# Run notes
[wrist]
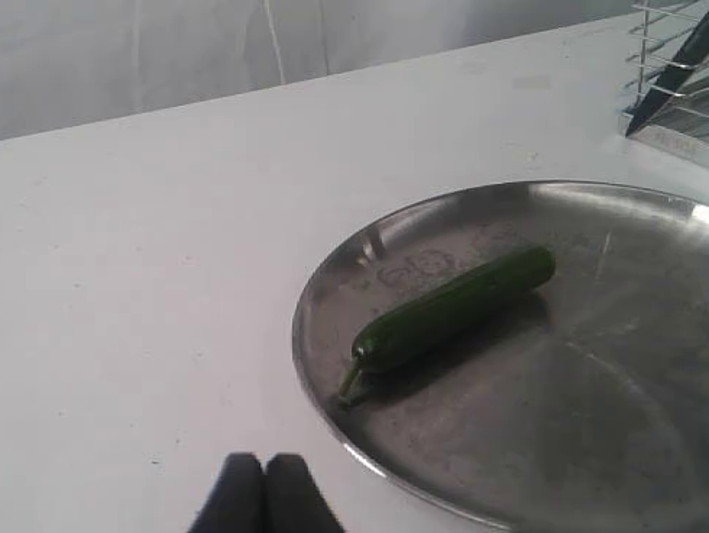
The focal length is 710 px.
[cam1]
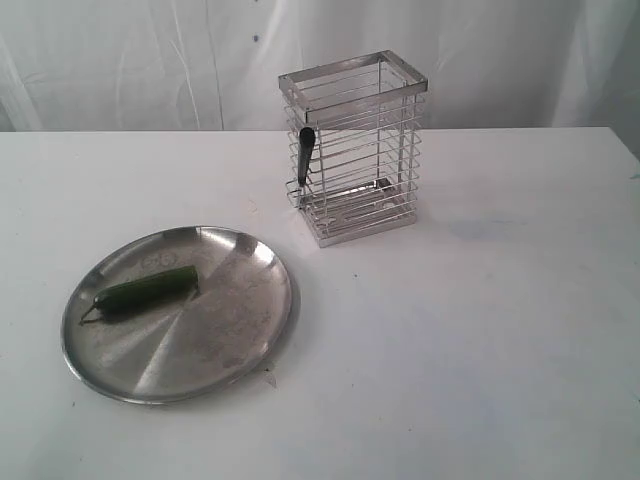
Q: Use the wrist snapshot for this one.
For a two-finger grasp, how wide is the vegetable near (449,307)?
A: 0.8 in
